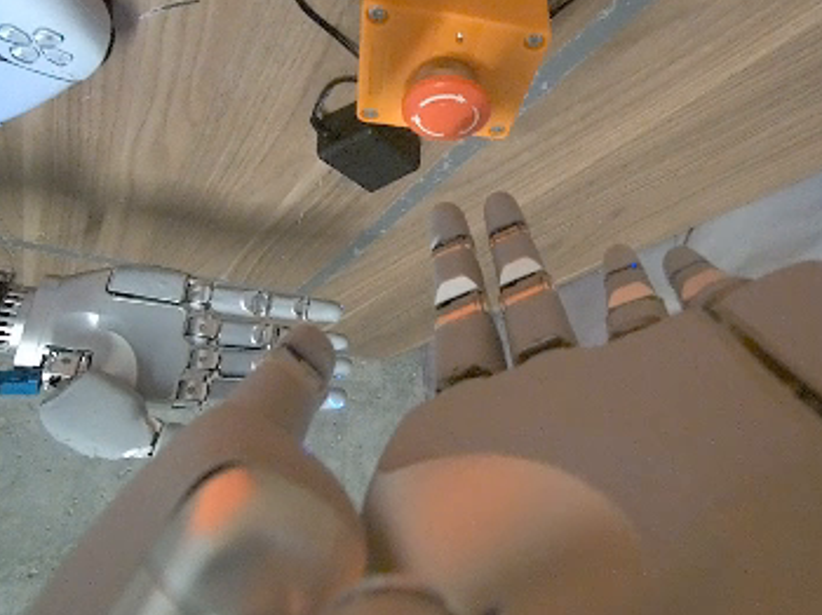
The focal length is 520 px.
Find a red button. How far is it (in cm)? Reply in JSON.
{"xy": [447, 104], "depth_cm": 22.8}
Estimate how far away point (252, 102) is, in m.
0.34
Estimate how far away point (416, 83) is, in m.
0.23
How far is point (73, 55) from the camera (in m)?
0.24
